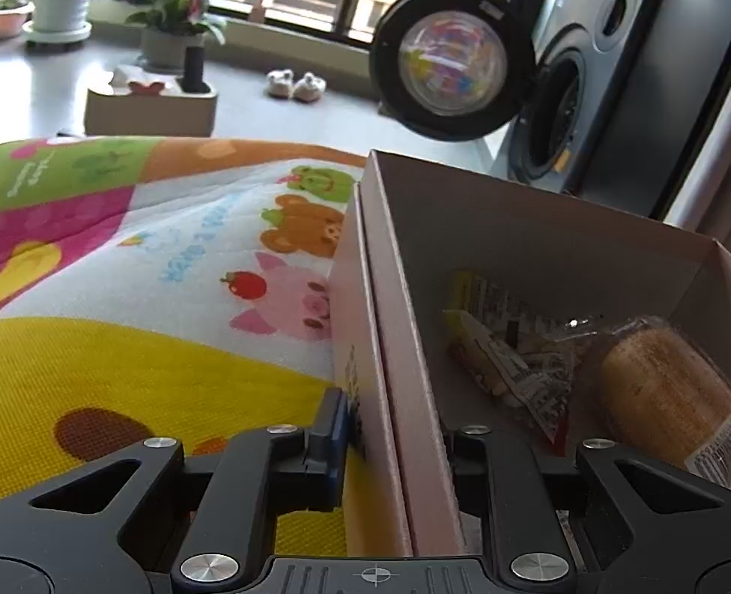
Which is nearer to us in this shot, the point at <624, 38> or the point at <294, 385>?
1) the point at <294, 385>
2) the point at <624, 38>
1
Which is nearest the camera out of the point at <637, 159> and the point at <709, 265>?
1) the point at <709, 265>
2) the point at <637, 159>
1
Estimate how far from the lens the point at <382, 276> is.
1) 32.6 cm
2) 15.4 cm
2
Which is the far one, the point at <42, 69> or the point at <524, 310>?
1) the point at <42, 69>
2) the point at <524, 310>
1
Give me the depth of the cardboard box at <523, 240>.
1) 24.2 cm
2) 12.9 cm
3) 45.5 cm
1
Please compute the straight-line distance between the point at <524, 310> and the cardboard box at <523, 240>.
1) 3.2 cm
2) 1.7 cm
1
